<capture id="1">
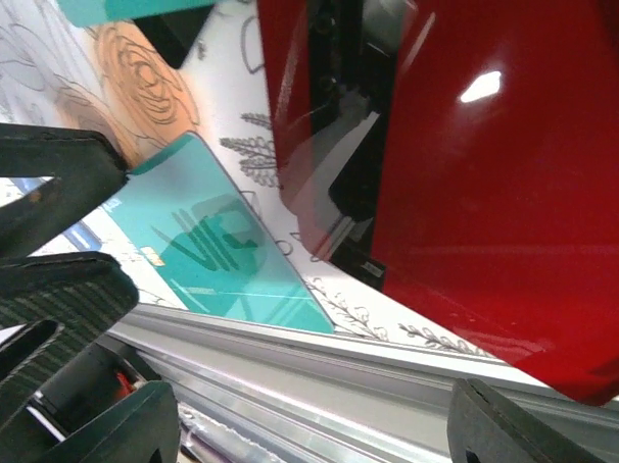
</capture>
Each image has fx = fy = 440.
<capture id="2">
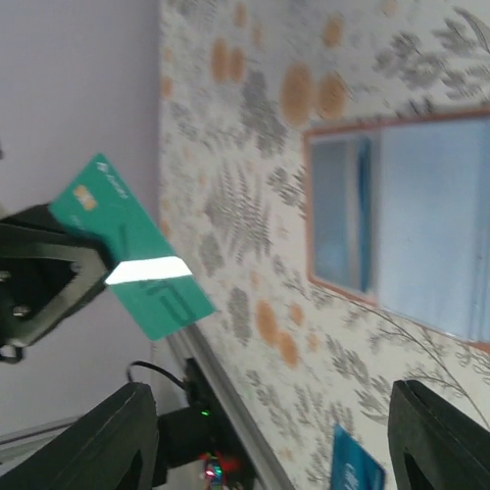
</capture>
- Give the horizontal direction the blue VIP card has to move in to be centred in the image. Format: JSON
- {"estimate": "left"}
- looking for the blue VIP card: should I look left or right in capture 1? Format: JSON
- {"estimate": "left"}
